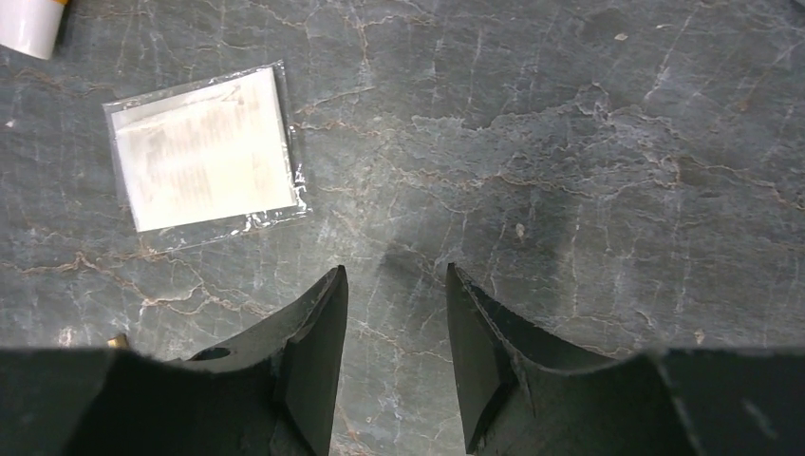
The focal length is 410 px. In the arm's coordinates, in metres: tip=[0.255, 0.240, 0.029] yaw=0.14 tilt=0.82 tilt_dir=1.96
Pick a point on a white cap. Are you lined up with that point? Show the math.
White cap: at (21, 32)
Spot straight below the gripper: (409, 264)
Gap right in the image ≈ -0.176 m
Gap up in the image ≈ 0.101 m
Image right, in the arm's axes = (cos(yaw), sin(yaw)) = (cos(0.14), sin(0.14)) = (0.990, 0.140)
Image up, in the arm's axes = (-sin(yaw), cos(yaw)) = (-0.140, 0.990)
Move = gap right × image right + gap up × image up = -0.176 × (0.990, 0.140) + 0.101 × (-0.140, 0.990) = (-0.188, 0.075) m
Target = tip + move = (0.255, 0.240) + (-0.188, 0.075) = (0.067, 0.315) m
Length of the move = √((-0.188)² + 0.075²) = 0.202 m
Lined up (within 0.02 m)? 0.202 ≥ 0.02, so no
